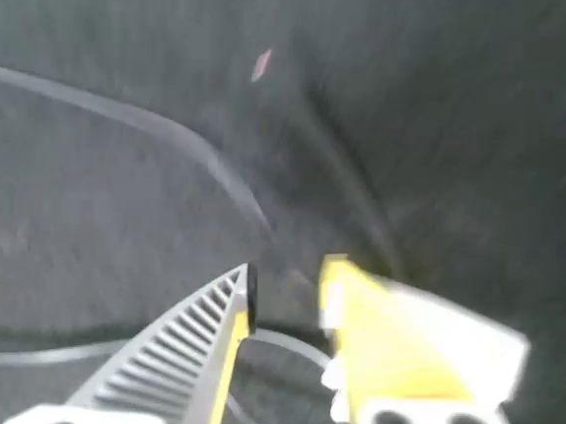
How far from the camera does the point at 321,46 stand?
133 millimetres

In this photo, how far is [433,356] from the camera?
90 millimetres

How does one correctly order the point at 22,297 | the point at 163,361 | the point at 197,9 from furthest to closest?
1. the point at 22,297
2. the point at 197,9
3. the point at 163,361

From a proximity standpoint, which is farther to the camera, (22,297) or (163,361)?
(22,297)

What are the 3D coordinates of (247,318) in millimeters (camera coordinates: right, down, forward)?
(-9, 27, 114)

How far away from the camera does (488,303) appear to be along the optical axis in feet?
0.50

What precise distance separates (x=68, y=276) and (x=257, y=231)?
0.07 meters

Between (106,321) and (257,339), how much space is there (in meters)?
0.05

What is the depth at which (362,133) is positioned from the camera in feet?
0.46

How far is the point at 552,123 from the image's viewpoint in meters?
0.14

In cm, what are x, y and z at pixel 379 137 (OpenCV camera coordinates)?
(3.0, -2.3, 14.0)

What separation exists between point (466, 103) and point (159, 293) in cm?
11.7

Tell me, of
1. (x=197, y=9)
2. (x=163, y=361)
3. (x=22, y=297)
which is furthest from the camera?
(x=22, y=297)

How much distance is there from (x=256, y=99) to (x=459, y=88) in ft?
0.20

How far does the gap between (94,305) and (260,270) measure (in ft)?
0.20

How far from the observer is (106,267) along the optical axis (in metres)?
0.15

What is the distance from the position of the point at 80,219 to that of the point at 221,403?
8.6 cm

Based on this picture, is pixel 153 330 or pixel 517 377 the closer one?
pixel 153 330

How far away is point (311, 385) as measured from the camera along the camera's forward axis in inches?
6.43

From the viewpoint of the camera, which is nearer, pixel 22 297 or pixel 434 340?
pixel 434 340

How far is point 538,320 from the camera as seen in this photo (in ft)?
0.51

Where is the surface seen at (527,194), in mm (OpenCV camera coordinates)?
(77, -5, 144)

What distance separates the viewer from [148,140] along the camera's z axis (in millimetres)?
141
